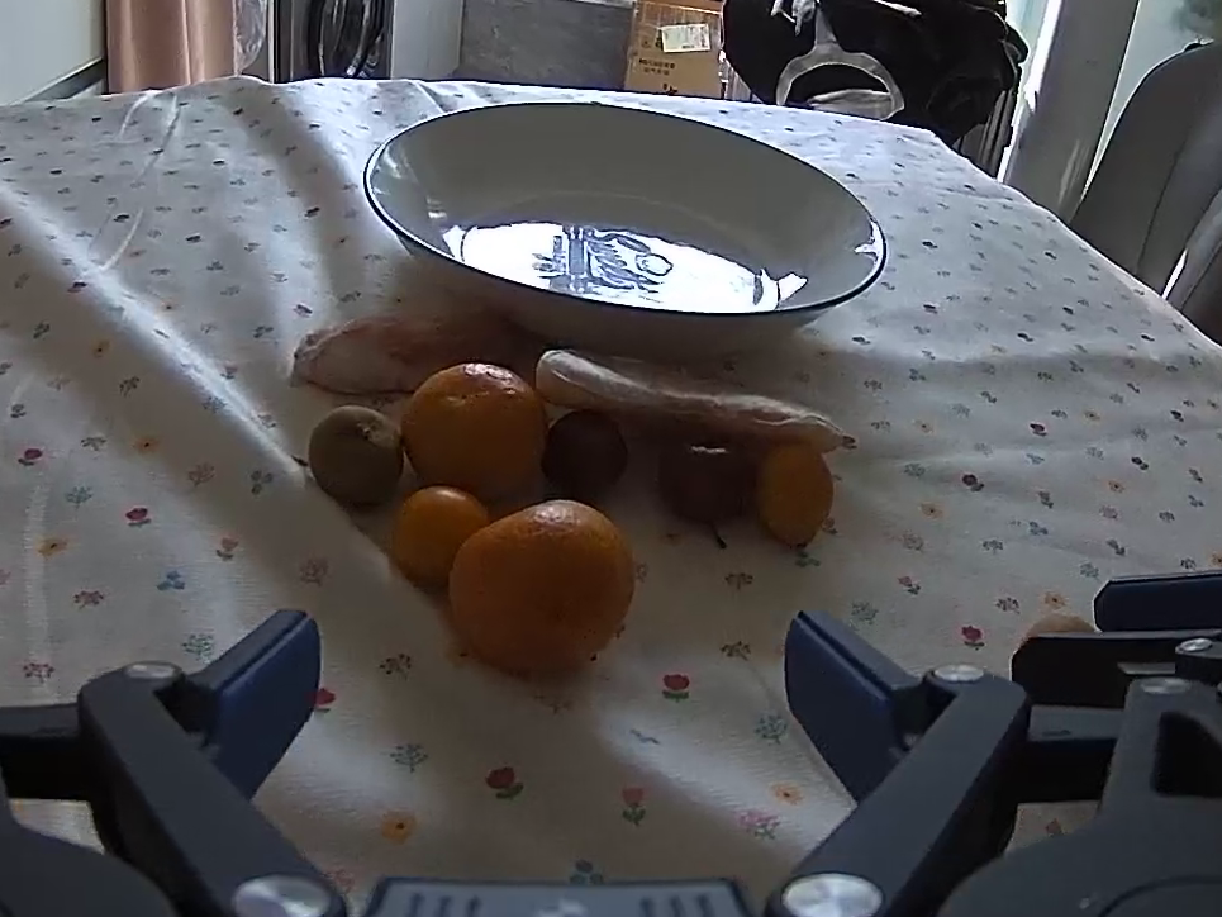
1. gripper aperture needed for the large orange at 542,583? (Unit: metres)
Approx. 0.042 metres.
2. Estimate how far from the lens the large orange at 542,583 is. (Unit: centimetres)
Approx. 20.0 centimetres.
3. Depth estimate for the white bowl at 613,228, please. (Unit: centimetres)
Approx. 40.9 centimetres.
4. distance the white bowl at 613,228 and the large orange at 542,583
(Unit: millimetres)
Approx. 240 millimetres.
